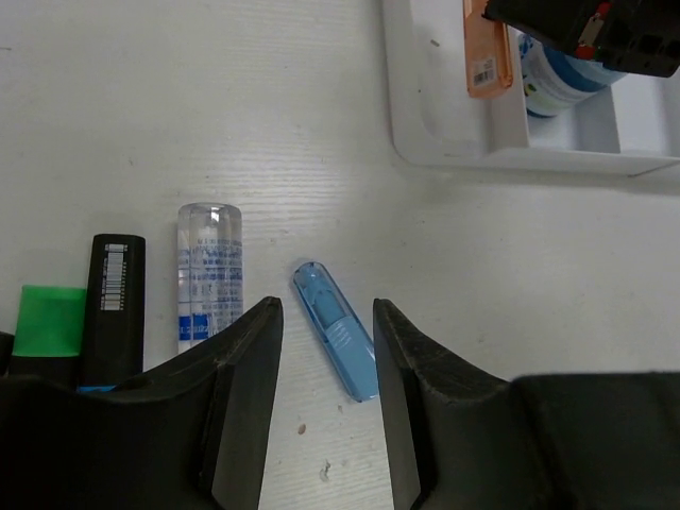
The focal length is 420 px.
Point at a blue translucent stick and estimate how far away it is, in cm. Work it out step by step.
Position in the image: (335, 345)
Edges: (306, 262), (375, 397)
Size in the image = √((375 - 306)² + (397 - 262)²) = 152 px
Physical size ≈ 8.6 cm
Distance from the camera = focal length · physical size / size in the image = 420 · 8.6 / 152 = 23.8 cm
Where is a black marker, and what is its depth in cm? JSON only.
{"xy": [115, 292], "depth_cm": 20.1}
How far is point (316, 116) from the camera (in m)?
0.26
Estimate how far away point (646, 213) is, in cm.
33.9
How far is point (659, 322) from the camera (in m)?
0.33
